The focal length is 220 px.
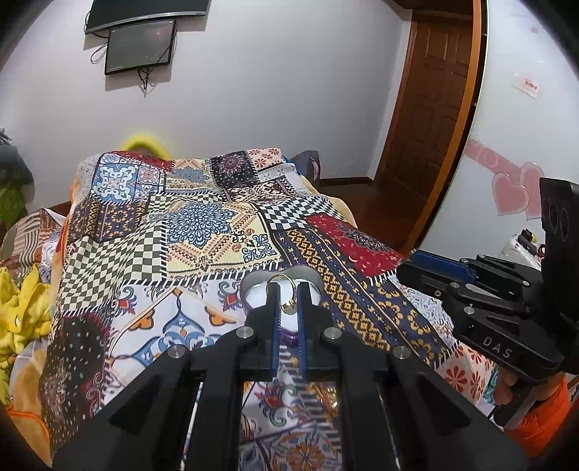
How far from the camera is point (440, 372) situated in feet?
0.617

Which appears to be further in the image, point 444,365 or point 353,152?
point 353,152

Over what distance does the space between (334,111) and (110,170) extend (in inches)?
64.23

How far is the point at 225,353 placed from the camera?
0.220 ft

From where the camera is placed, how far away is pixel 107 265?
0.900 feet

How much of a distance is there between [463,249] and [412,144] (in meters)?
1.157

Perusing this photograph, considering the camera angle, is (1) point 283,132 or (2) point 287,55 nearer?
(2) point 287,55

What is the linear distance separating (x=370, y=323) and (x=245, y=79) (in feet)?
4.740

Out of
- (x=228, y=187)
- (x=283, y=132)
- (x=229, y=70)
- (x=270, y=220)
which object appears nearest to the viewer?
(x=270, y=220)

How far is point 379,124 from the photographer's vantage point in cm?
186.9

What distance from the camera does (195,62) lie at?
0.916 m

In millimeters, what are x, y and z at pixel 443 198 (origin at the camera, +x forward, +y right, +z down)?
(1006, 845, -194)

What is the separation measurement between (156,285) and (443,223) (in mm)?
1290

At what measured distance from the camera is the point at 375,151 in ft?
6.793

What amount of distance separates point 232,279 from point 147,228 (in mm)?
179

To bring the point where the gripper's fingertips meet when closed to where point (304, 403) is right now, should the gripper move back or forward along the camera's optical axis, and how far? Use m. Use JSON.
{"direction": "forward", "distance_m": 0.040}

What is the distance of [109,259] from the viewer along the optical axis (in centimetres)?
28.4

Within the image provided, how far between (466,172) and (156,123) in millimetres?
1752

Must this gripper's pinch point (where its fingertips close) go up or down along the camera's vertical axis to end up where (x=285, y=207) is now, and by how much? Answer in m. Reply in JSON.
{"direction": "up", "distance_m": 0.089}

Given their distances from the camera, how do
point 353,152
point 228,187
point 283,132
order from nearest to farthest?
point 228,187 → point 283,132 → point 353,152

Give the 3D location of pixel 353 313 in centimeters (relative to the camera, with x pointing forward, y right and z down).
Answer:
(26.3, 8.1, 10.1)

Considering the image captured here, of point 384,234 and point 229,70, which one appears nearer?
point 229,70

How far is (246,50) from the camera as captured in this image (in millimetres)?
1005

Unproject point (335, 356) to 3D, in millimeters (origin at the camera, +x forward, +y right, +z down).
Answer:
(70, 16, 44)

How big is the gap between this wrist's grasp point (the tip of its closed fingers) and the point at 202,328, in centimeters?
15.5

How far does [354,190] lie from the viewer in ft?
6.908

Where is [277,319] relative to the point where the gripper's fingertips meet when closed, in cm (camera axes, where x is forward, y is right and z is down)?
(-4.1, -0.5, 0.1)
